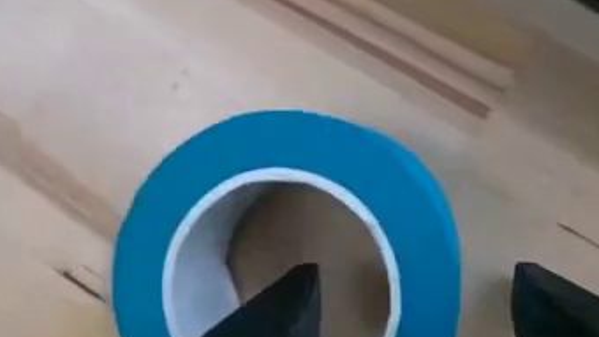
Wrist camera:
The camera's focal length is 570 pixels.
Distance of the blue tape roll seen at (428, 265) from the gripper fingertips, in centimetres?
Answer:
1.4
